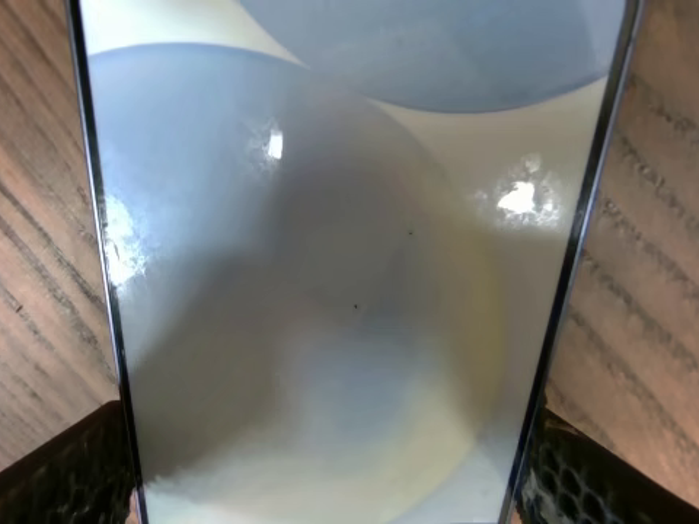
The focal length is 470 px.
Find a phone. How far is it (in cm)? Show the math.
Location: (344, 146)
Edges: (102, 262), (574, 262)
Apparent span = 574 - 102 = 472 px
Physical span ~ 7.3 cm
Distance from the camera = focal length * physical span / apparent span = 470 * 7.3 / 472 = 7.3 cm
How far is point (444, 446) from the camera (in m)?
0.08
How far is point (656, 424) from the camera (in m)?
0.10
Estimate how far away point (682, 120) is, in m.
0.07
